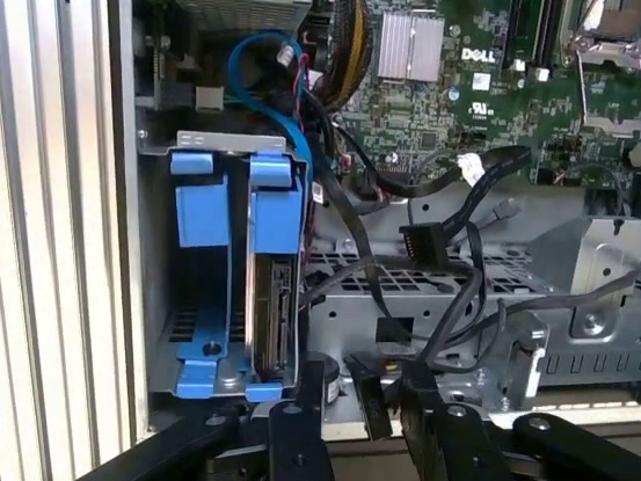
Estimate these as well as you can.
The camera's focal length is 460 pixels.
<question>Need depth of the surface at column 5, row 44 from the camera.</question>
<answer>Close to 0.302 meters.</answer>
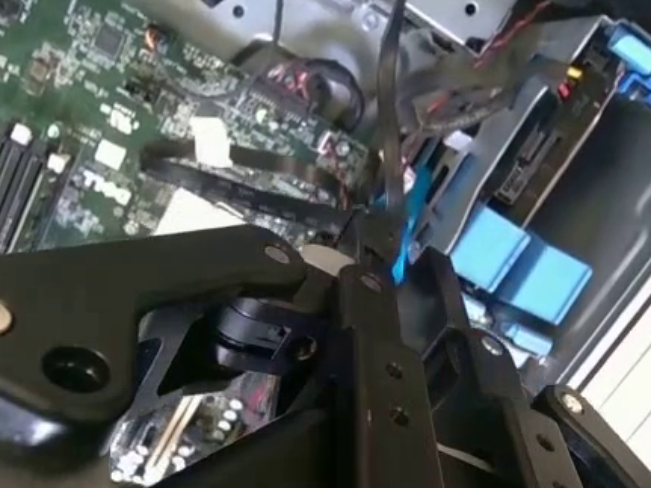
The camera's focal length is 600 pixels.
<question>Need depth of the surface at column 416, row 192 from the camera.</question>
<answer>Close to 0.265 meters.</answer>
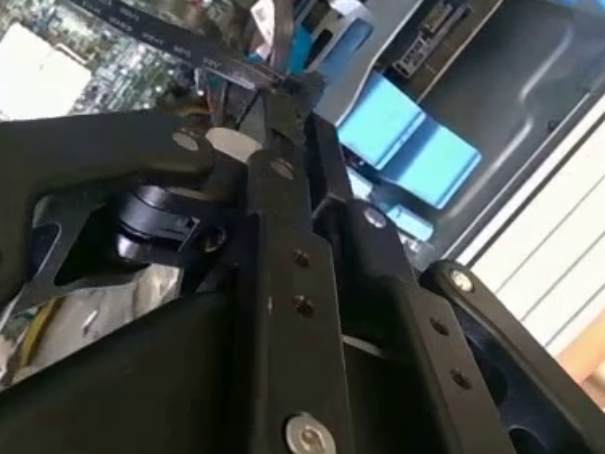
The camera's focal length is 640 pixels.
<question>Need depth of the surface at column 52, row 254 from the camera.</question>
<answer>Close to 0.092 meters.</answer>
